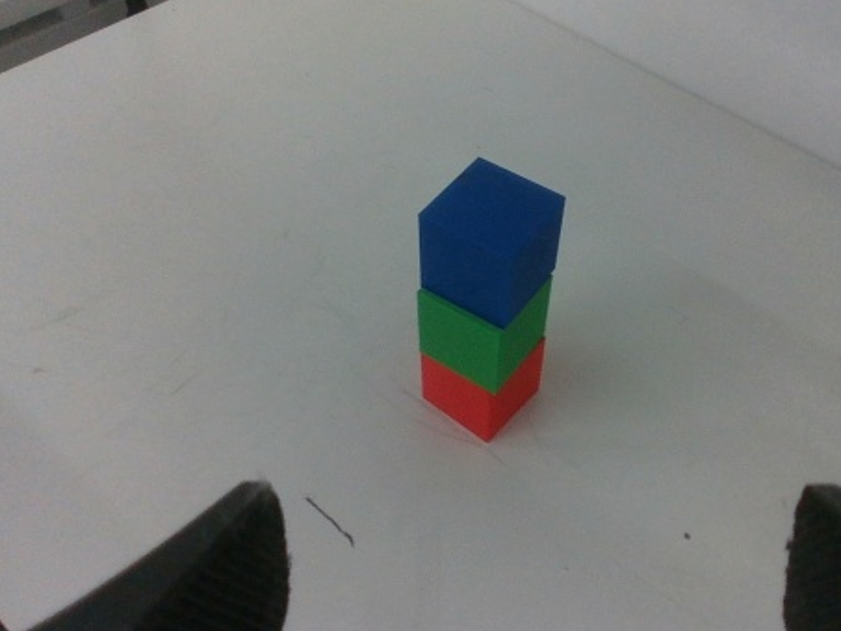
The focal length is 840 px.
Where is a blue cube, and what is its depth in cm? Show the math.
Position in the image: (489, 223)
Edges: (455, 303), (518, 176)
Apparent size = √((518 − 455)² + (303 − 176)²) = 142 px
Actual size ≈ 6.8 cm
Depth = focal length × actual size ÷ apparent size = 840 × 6.8 ÷ 142 = 40.2 cm
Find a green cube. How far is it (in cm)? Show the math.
Position in the image: (481, 349)
Edges: (420, 344), (542, 334)
Apparent size = √((542 − 420)² + (344 − 334)²) = 122 px
Actual size ≈ 6.5 cm
Depth = focal length × actual size ÷ apparent size = 840 × 6.5 ÷ 122 = 44.8 cm
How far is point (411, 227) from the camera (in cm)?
58.7
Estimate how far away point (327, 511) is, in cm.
44.5
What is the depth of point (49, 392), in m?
0.48
